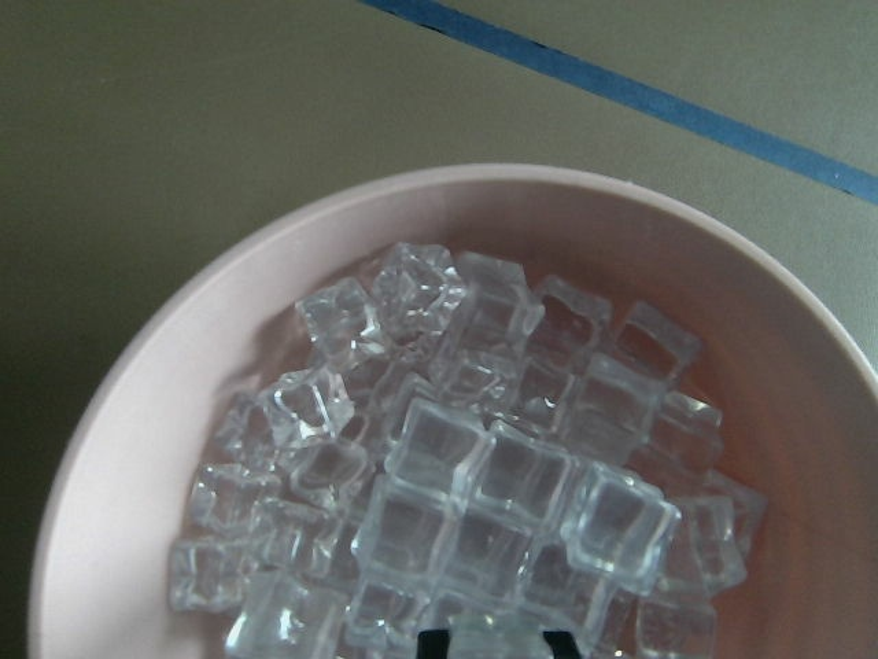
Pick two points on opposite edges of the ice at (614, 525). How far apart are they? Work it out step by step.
Actual size ≈ 2.5 cm
Edge pixels: (571, 507), (665, 547)
Size in pixels = sqrt((665 - 571)^2 + (547 - 507)^2) = 102 px
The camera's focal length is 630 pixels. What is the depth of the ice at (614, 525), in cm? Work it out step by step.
Depth = focal length * actual size / size in pixels = 630 * 2.5 / 102 = 15.4 cm
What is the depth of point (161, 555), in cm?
17.6
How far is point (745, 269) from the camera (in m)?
0.147
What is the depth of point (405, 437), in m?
0.178
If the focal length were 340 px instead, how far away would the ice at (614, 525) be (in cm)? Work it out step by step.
Depth = focal length * actual size / size in pixels = 340 * 2.5 / 102 = 8.3 cm
